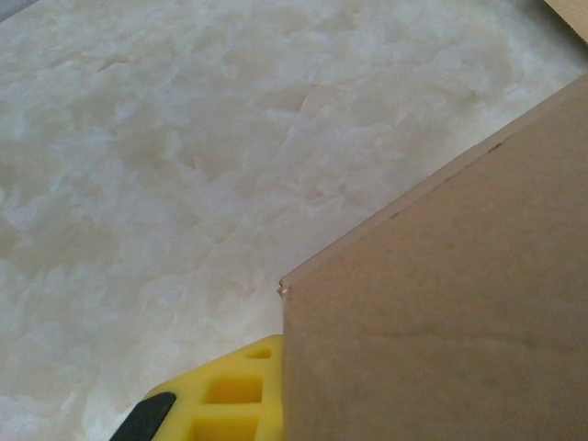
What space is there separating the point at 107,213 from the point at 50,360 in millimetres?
110

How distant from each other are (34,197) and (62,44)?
152 mm

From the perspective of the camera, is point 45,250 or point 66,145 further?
point 66,145

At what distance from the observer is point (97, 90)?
31.2 cm

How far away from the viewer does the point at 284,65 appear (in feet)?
1.016

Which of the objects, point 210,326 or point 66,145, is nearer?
point 210,326

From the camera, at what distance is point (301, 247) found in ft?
0.859

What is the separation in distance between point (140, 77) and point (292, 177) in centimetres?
16.6

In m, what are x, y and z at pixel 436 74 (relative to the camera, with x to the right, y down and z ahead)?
(0.124, -0.124, 0.300)

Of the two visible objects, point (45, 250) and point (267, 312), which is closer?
point (267, 312)

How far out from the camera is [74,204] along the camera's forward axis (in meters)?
0.281

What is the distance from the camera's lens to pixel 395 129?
0.286 m

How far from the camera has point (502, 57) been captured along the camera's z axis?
30.2 centimetres

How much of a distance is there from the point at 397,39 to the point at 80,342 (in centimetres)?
34.8

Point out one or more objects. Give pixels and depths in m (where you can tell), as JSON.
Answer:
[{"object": "mottled tabletop", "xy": [184, 139], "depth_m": 0.293}, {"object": "brown box wall", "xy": [441, 311]}]

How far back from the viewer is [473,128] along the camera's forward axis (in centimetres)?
28.3

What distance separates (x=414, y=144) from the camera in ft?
0.924

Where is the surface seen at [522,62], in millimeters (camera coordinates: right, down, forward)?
(196, -134, 299)
